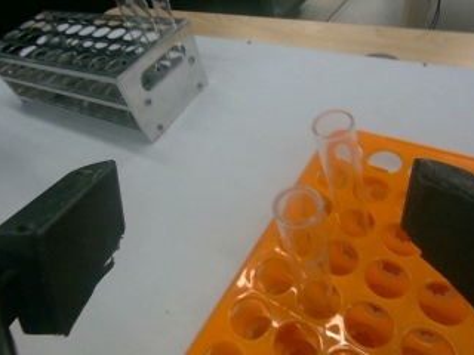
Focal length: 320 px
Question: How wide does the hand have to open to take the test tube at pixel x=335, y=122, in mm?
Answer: 14 mm

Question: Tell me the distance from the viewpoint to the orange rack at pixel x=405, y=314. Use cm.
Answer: 13.1 cm

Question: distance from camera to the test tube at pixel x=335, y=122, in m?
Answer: 0.118 m

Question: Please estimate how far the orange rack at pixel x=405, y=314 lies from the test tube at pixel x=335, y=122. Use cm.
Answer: 8.4 cm

